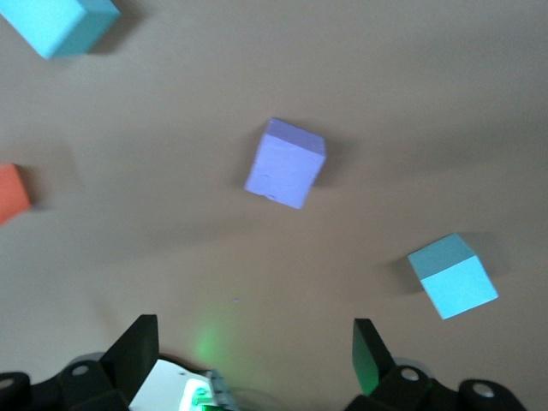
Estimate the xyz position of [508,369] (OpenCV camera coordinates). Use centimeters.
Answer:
(34.9, 24.2, 49.6)

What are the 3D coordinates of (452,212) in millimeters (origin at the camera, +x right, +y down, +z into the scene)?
(202, 4, 379)

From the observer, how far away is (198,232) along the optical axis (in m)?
0.423

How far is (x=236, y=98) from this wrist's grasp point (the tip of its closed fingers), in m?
0.249

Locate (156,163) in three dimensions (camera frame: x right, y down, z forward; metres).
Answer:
(-0.139, -0.052, 0.381)

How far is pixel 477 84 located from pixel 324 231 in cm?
21.8

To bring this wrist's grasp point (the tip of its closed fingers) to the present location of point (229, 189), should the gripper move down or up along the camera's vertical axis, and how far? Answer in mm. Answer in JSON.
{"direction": "up", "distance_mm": 85}

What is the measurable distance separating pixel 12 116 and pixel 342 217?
0.391 meters

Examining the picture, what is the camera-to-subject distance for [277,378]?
21.85 inches

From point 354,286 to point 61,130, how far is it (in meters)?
0.403

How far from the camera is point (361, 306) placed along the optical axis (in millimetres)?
460

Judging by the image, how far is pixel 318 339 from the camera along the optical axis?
1.639 feet

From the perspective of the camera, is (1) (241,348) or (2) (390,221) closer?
(2) (390,221)

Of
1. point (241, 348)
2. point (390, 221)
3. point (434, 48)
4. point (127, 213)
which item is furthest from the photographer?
point (241, 348)

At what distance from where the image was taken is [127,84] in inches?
13.38

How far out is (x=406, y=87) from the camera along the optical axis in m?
0.320

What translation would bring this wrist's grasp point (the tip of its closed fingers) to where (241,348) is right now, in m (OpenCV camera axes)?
(-0.045, 0.158, 0.361)

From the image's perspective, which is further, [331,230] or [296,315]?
[296,315]

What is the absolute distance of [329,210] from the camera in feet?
1.285

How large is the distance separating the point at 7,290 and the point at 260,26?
53.6cm

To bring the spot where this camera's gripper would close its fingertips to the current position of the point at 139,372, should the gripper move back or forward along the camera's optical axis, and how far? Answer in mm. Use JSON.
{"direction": "back", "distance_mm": 33}

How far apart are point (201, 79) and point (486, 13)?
10.42 inches

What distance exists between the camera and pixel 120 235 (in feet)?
1.430

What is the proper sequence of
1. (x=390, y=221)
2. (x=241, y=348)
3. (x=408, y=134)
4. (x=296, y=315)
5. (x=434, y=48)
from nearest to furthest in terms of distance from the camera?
(x=434, y=48) → (x=408, y=134) → (x=390, y=221) → (x=296, y=315) → (x=241, y=348)

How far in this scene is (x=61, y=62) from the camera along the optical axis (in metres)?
0.334

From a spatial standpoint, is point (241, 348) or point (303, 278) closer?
point (303, 278)

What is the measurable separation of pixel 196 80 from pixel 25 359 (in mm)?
601
